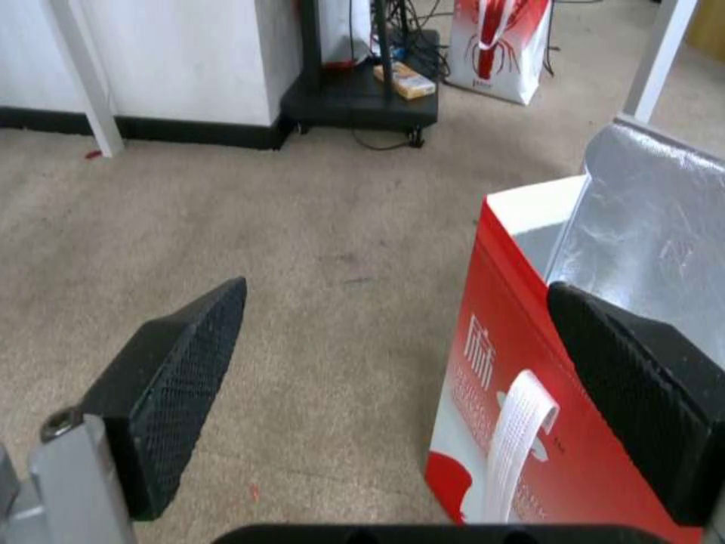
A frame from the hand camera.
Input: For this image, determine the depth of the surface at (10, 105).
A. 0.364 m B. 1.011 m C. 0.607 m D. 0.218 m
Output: B.
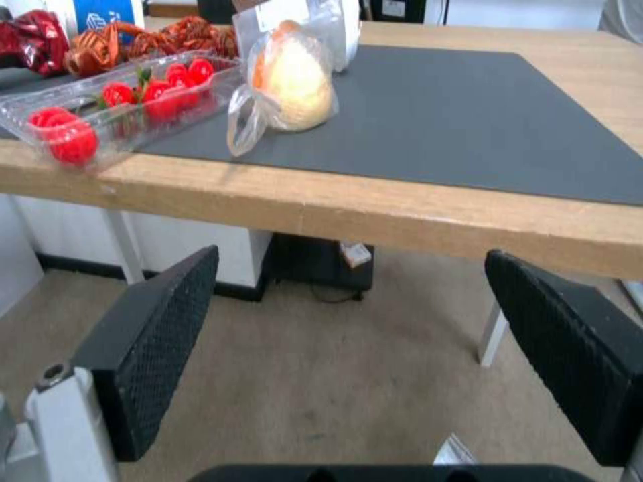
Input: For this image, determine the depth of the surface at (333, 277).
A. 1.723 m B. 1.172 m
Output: B.
